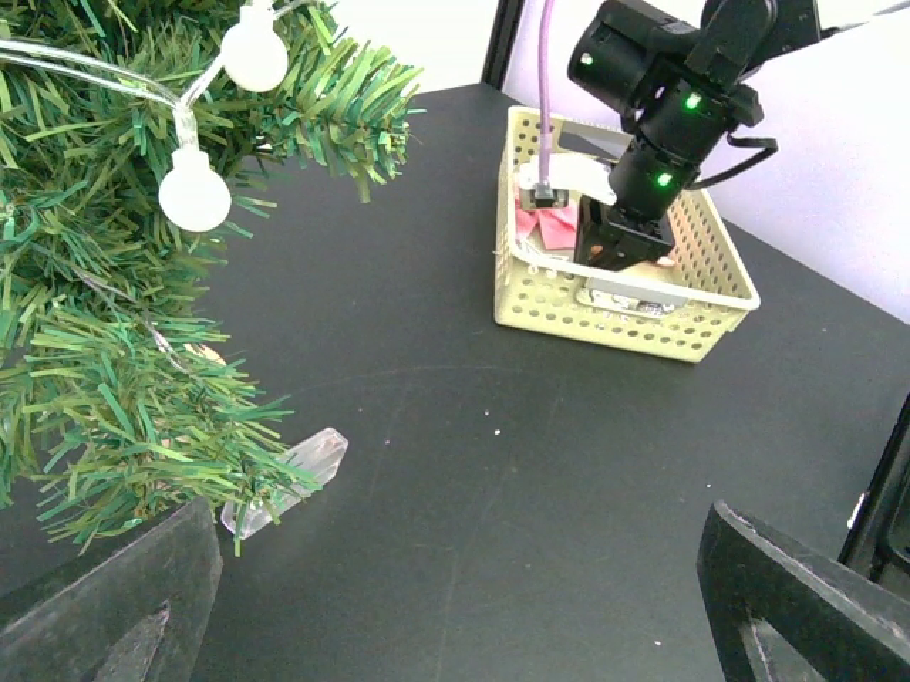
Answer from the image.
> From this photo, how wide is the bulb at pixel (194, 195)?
1.5 centimeters
